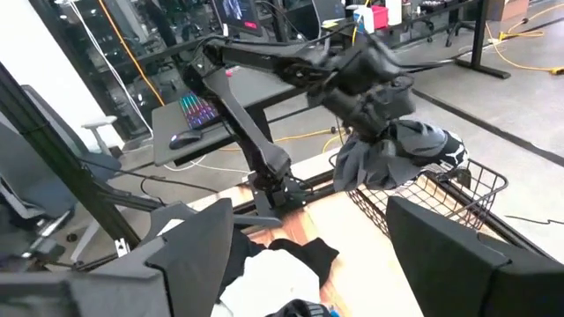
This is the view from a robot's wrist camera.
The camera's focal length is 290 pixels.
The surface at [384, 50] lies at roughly 16 in from the camera.
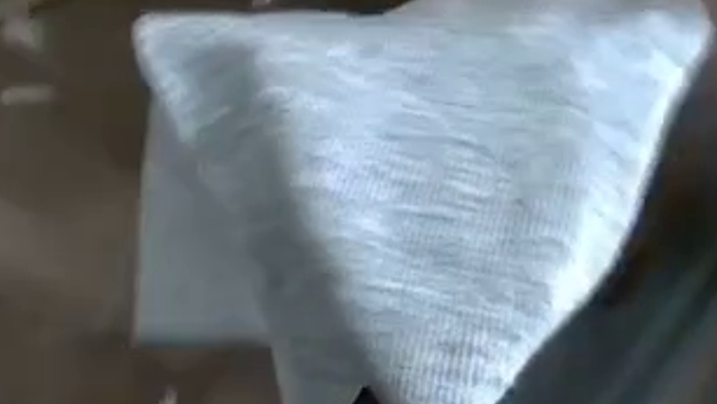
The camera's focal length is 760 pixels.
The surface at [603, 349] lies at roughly 9 in from the camera.
